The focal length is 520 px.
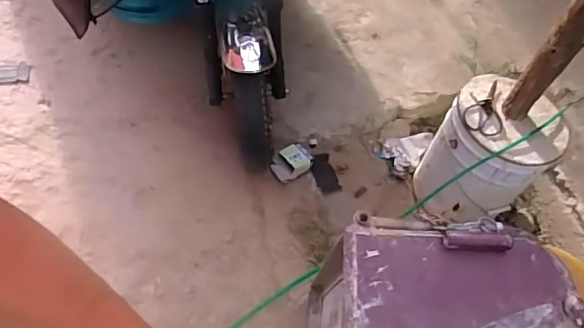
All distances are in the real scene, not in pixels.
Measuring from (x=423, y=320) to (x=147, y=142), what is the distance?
1.276 metres

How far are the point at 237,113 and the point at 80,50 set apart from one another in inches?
24.49

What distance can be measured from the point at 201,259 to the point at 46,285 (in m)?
1.118

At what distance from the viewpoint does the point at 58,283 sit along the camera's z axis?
1.112ft

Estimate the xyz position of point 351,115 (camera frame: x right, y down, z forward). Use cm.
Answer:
(19.3, -15.9, 168.9)

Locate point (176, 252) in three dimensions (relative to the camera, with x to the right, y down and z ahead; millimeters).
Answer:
(-322, 247, 1440)

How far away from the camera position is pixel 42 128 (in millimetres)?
1627

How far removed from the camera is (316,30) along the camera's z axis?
1837 mm

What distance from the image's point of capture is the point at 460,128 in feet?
4.352

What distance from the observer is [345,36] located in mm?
1830

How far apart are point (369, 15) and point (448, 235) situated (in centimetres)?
144.2

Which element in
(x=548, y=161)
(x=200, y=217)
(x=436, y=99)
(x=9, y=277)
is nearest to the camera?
(x=9, y=277)

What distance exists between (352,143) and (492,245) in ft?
3.766

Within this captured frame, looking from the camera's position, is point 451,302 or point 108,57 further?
point 108,57

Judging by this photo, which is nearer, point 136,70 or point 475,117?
point 475,117

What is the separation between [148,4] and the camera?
149.0 centimetres

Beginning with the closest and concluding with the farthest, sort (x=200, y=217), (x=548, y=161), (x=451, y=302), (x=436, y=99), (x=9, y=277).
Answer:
1. (x=9, y=277)
2. (x=451, y=302)
3. (x=548, y=161)
4. (x=200, y=217)
5. (x=436, y=99)

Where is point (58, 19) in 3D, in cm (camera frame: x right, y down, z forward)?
(-83.1, -51.2, 183.6)

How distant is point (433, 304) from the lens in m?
0.549

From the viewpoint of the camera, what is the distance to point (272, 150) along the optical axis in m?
1.604

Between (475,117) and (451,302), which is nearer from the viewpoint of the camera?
(451,302)

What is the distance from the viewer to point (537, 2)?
174.6cm

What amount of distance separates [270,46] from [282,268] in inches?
23.80
